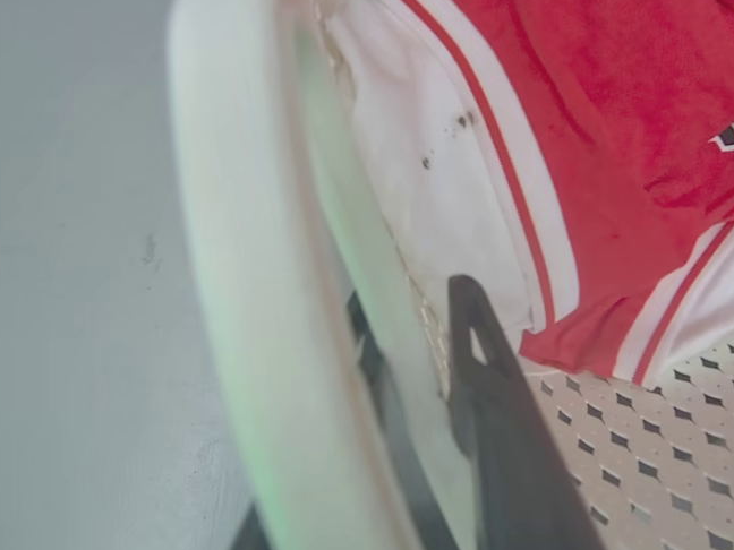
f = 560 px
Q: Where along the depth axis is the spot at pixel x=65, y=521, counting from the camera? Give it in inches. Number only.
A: 17
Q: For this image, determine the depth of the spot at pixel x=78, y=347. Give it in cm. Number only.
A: 41
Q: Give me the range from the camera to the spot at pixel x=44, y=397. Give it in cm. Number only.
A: 41
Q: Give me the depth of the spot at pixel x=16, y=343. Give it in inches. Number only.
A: 16
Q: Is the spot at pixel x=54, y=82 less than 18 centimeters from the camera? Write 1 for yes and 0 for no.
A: 0
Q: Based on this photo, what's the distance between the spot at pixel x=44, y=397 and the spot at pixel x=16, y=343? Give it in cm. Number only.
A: 4
